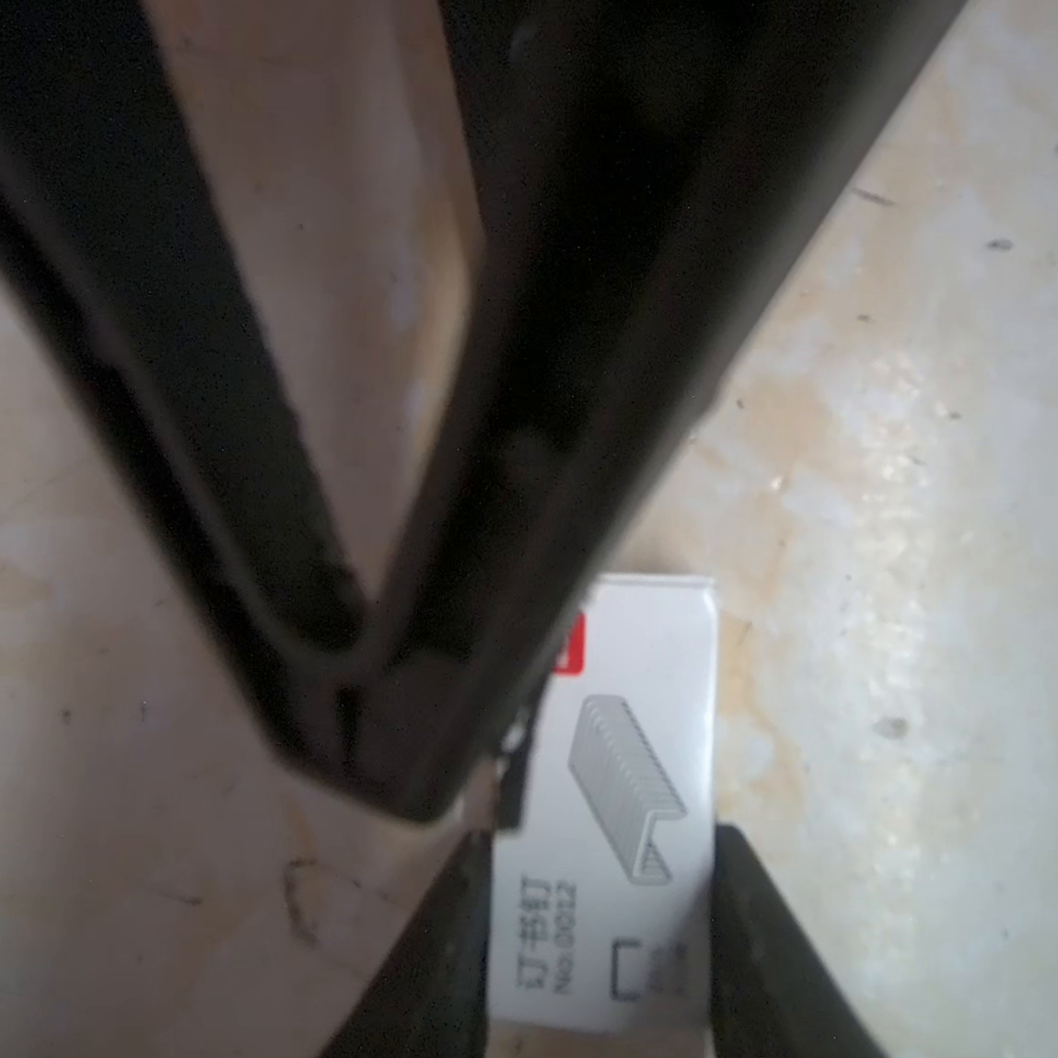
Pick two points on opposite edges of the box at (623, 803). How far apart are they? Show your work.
Actual size ≈ 2.5 cm
Endpoints: (526, 800), (712, 807)
Size in the image = √((712 - 526)² + (807 - 800)²) = 186 px
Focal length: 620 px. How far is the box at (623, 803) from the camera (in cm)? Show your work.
Depth = focal length · actual size / size in the image = 620 · 2.5 / 186 = 8.3 cm
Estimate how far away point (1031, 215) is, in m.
0.10
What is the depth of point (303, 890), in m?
0.10
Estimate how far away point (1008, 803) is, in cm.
9.8
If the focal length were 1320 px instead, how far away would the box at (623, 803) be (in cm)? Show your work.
Depth = focal length · actual size / size in the image = 1320 · 2.5 / 186 = 17.7 cm
